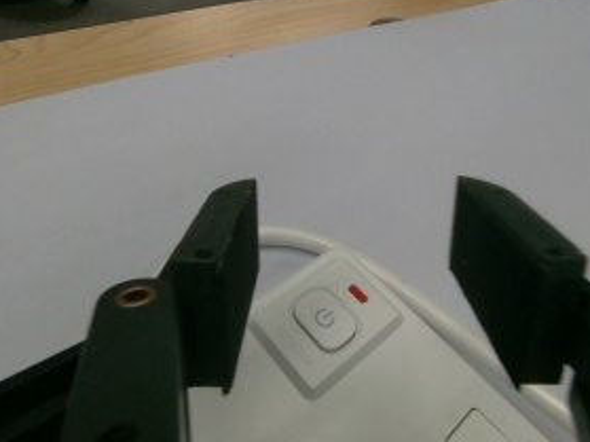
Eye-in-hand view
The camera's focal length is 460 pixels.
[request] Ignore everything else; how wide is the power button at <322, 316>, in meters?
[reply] 0.018 m
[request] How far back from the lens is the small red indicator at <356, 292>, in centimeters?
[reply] 14.1 cm
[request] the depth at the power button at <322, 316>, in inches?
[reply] 5.3 in
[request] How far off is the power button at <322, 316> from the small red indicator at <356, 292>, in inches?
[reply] 0.5 in
